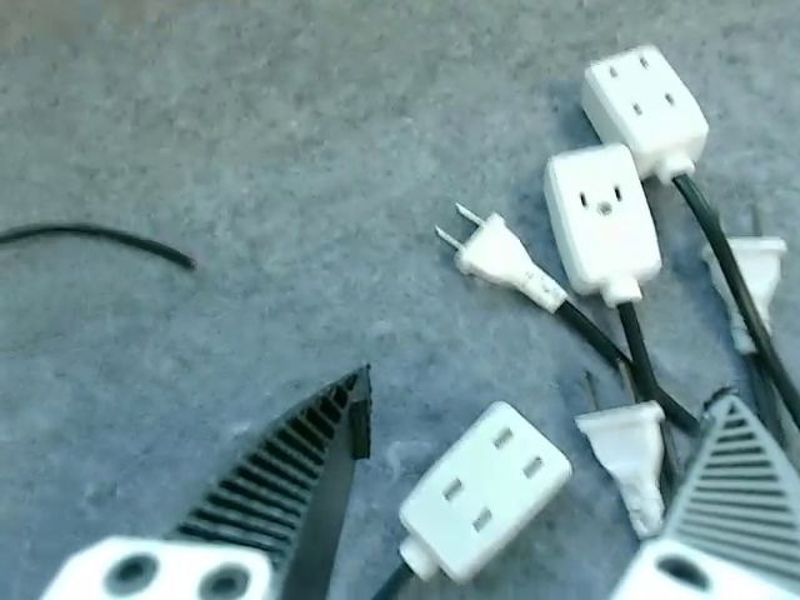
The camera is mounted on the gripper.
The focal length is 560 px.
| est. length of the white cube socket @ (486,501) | 2 inches |
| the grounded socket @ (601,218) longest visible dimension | 2 inches |
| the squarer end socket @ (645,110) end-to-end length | 2 inches |
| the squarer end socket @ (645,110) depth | 8 inches |
